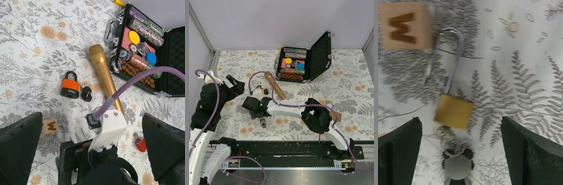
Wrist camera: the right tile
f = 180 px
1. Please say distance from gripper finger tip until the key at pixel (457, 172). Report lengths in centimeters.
The key at pixel (457, 172) lies roughly 5.4 centimeters from the fingertips.
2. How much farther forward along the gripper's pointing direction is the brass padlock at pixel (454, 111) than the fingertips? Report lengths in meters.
Moving straight along its axis, the tool tip reaches the level of the brass padlock at pixel (454, 111) after 0.008 meters.
